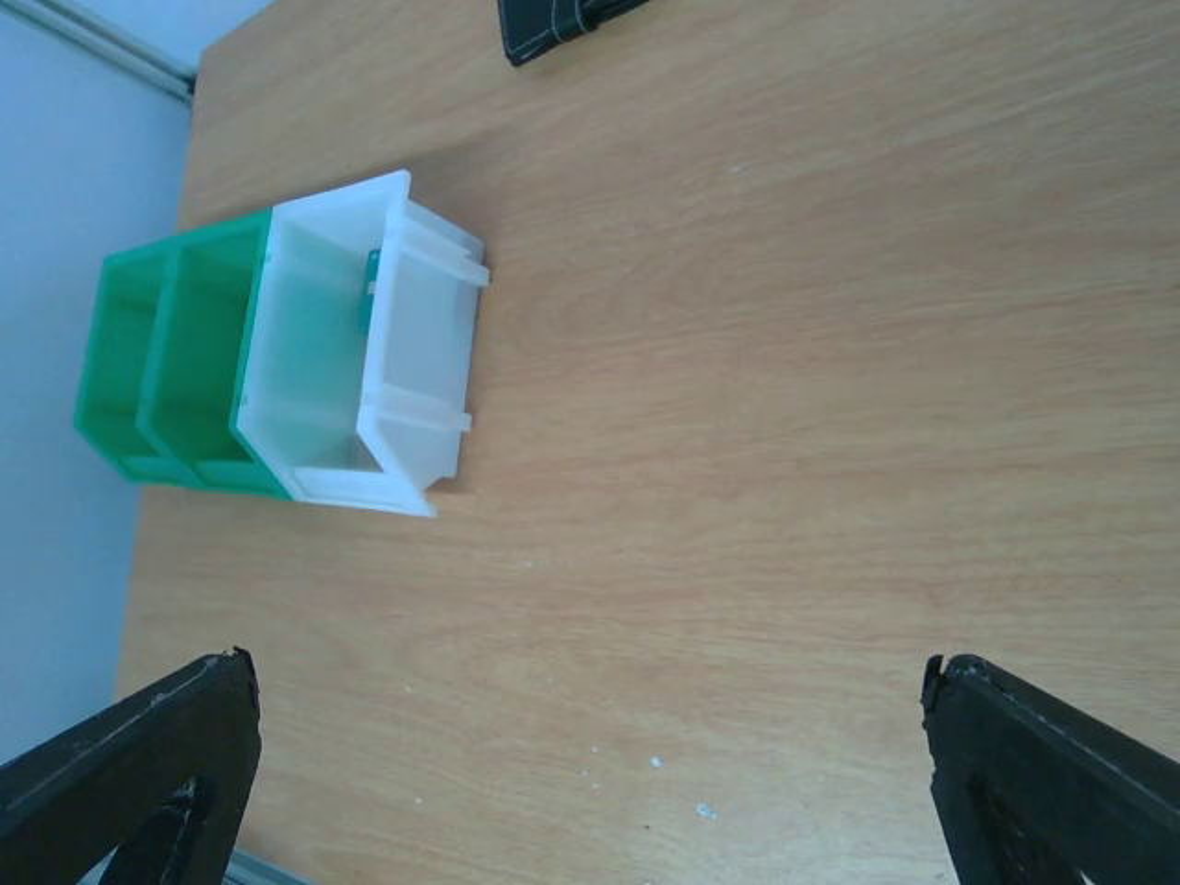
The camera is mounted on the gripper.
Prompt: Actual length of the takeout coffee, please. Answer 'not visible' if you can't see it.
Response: not visible

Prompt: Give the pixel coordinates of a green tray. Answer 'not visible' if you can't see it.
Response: (166, 369)

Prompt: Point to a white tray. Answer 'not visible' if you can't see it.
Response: (415, 369)

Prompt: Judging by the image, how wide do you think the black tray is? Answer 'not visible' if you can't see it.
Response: not visible

